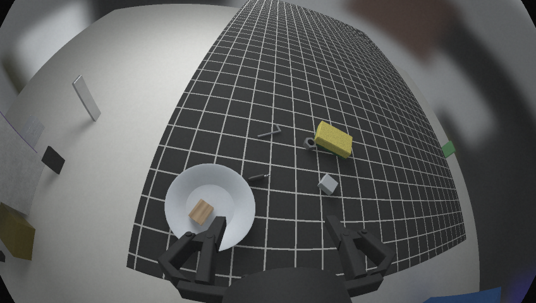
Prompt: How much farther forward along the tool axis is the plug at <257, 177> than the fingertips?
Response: Still 190mm.

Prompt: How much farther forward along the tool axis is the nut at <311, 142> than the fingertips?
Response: Still 282mm.

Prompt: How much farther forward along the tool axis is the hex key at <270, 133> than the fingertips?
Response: Still 275mm.

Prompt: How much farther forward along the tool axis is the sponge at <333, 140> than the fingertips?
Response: Still 271mm.

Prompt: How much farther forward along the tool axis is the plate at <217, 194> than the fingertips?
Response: Still 159mm.

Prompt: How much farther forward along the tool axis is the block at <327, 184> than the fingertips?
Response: Still 203mm.

